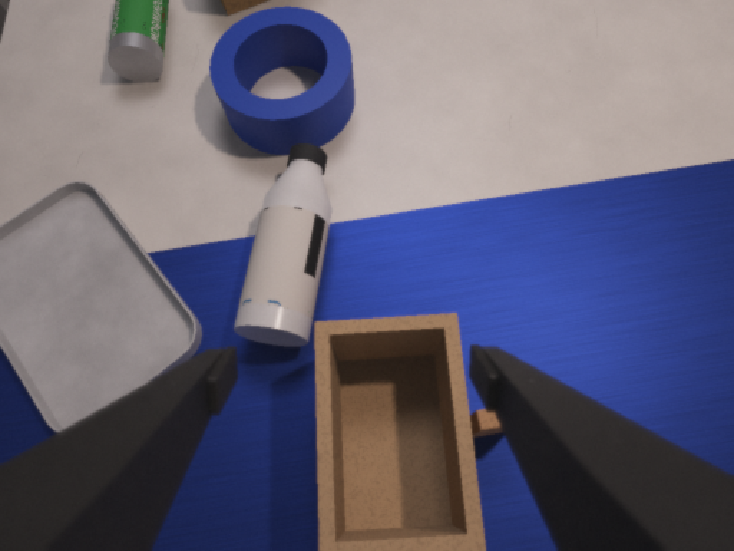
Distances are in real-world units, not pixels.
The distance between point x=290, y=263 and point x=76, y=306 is 0.179 meters.
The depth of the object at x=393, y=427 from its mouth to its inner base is 0.071 meters.
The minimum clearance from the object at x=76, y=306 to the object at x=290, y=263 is 0.034 meters.
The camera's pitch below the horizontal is 69°.
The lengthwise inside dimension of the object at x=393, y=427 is 0.109 meters.
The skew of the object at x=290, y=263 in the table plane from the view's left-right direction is 82°.
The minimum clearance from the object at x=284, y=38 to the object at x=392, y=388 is 0.173 meters.
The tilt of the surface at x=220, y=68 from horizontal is 0°.
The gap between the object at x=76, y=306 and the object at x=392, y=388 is 0.095 meters.
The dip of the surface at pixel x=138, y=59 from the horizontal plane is 90°.
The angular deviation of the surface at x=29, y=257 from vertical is 90°.
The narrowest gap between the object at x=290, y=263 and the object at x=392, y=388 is 0.012 meters.
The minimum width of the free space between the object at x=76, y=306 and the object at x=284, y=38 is 0.118 meters.
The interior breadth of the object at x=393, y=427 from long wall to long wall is 0.068 meters.
